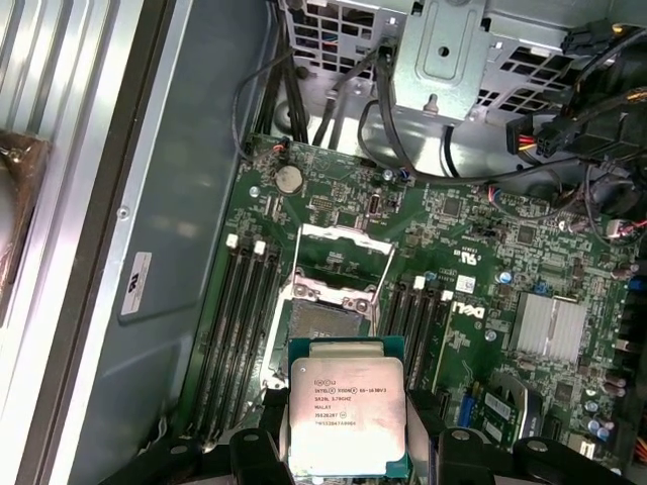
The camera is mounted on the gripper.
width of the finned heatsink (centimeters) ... 5
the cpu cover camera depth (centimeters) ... 30
